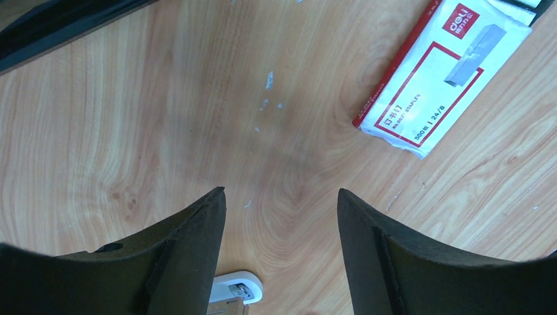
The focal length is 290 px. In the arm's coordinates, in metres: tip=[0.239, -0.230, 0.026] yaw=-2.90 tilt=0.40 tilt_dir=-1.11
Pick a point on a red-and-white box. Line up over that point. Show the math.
Red-and-white box: at (465, 39)
Where the gripper would land: (283, 174)
Gap right in the picture ≈ 0.073 m
Gap up in the picture ≈ 0.077 m
Picture right, in the arm's axes = (cos(yaw), sin(yaw)) = (cos(-2.90), sin(-2.90)) = (-0.971, -0.239)
Picture up, in the arm's axes = (-sin(yaw), cos(yaw)) = (0.239, -0.971)
Move = gap right × picture right + gap up × picture up = 0.073 × (-0.971, -0.239) + 0.077 × (0.239, -0.971) = (-0.052, -0.092) m
Goal = tip + move = (0.239, -0.230) + (-0.052, -0.092) = (0.187, -0.322) m
Length of the move = √((-0.052)² + (-0.092)²) = 0.106 m
Lined up before moving (within 0.02 m)? 0.106 ≥ 0.02, so no
